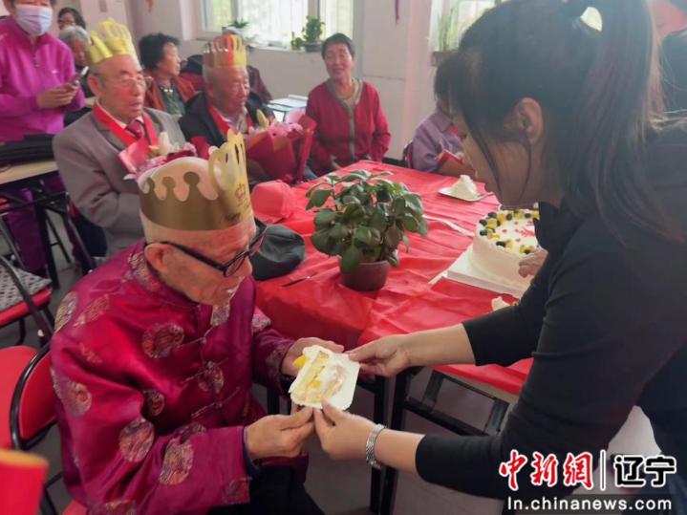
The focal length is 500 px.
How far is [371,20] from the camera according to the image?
5.18m

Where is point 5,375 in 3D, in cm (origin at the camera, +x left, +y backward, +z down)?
(112, -165, 39)

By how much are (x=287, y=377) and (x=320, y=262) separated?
597 mm

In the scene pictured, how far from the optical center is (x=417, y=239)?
2080 millimetres

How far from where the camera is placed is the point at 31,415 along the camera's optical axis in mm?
1155

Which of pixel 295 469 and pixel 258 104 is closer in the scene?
pixel 295 469

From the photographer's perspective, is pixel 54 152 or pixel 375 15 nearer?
pixel 54 152

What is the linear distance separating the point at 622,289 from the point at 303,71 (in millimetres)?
5908

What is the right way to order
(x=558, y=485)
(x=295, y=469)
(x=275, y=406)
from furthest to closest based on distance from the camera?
(x=275, y=406) > (x=295, y=469) > (x=558, y=485)

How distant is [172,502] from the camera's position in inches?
39.3

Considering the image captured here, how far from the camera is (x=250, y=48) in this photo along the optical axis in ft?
20.6

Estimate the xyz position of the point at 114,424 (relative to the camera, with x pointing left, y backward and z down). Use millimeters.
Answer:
(448, -969, 327)

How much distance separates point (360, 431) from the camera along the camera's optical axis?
105cm

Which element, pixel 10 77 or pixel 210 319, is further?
pixel 10 77

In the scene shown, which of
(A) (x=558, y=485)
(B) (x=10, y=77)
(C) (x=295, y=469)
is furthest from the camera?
(B) (x=10, y=77)

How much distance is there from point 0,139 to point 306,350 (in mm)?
2838

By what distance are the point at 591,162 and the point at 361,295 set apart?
0.99m

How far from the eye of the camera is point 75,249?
134 inches

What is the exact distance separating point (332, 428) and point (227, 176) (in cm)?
59

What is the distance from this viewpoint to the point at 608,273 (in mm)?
727

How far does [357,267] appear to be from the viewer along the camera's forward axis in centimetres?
161

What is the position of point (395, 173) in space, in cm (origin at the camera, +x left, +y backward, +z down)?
(-31, -295, -50)

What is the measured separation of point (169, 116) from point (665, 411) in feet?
8.19
